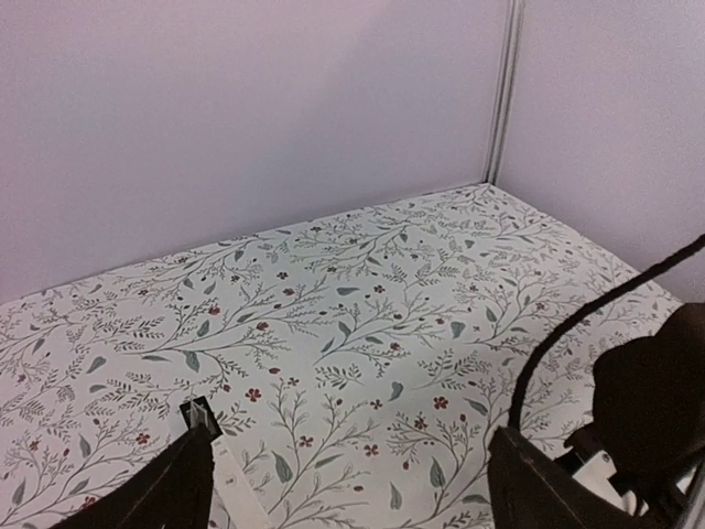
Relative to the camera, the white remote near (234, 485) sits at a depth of 10.3 in.
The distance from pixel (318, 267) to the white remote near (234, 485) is 14.0 in.
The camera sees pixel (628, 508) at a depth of 5.9 in.
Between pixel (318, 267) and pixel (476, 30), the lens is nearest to pixel (318, 267).
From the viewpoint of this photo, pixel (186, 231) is 23.2 in away.
